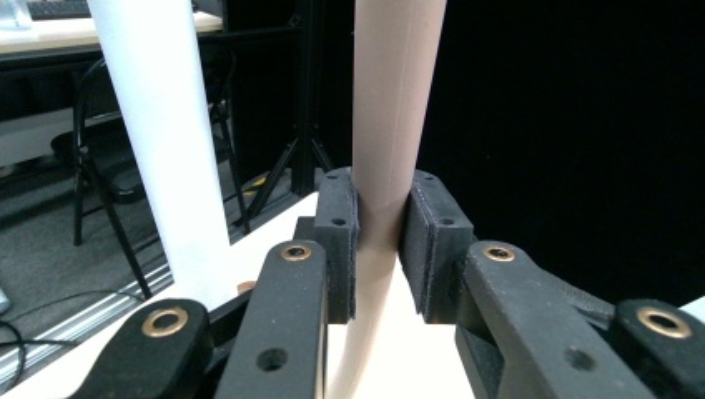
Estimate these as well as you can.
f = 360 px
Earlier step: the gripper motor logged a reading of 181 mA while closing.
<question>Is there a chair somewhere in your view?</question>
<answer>Yes, there is.</answer>
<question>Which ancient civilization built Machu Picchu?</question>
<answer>The Inca</answer>
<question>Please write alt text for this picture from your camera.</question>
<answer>A black robotic gripper with its jaws around a pale upright tube, with a second white tube to the left.</answer>
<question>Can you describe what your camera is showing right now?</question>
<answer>My two dark gripper fingers are on either side of a pale, upright cylinder above a bright white surface. Another white cylinder stands to the left, with a black folding chair and a grey floor behind it. The background on the right is almost entirely black.</answer>
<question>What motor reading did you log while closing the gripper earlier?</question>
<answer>181 mA</answer>
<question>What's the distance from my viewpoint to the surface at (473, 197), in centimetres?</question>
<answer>Around 128.1 centimetres</answer>
